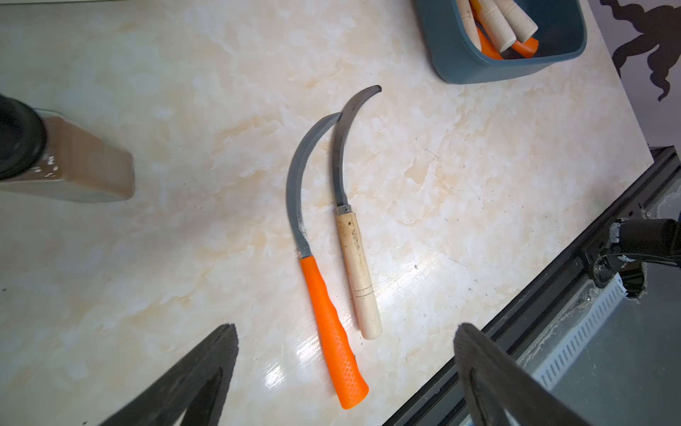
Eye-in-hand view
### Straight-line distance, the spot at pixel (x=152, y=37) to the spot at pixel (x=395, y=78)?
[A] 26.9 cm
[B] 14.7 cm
[A] 26.9 cm

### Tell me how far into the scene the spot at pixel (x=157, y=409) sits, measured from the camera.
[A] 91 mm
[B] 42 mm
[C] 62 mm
[C] 62 mm

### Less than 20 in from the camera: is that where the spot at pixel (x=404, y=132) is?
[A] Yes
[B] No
[A] Yes

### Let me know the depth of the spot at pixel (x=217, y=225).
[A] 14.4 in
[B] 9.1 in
[B] 9.1 in

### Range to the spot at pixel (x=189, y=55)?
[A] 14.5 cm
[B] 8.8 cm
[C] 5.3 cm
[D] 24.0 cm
[D] 24.0 cm

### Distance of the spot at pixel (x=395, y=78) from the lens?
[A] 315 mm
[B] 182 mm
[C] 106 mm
[A] 315 mm

